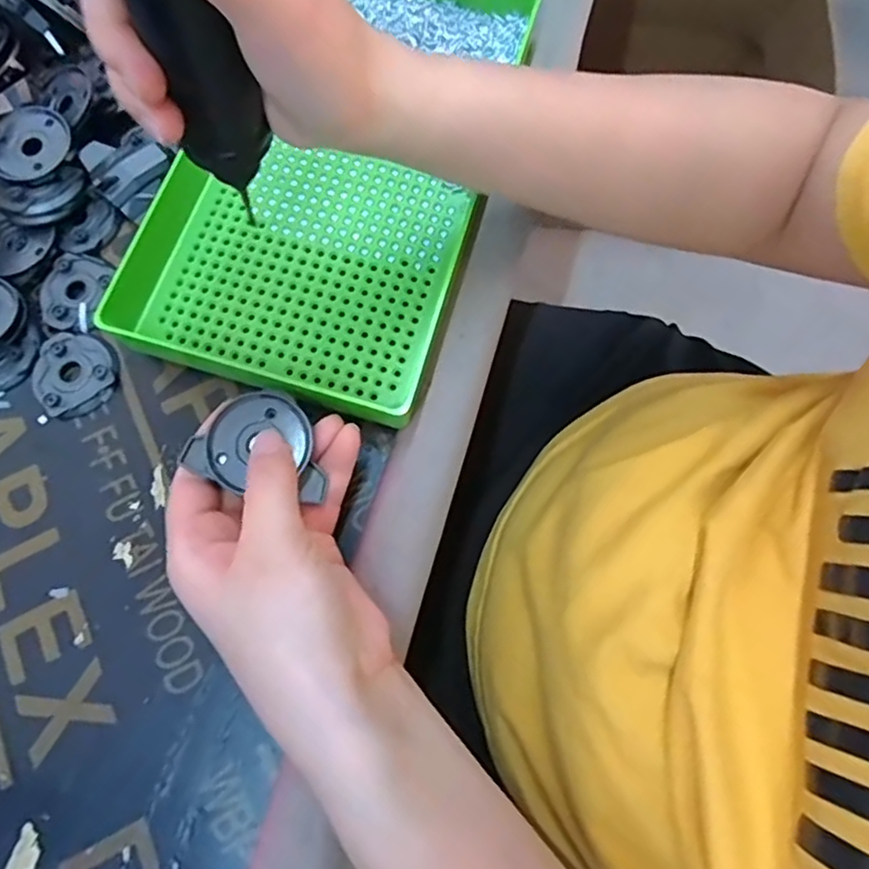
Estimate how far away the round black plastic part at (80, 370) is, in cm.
31.8
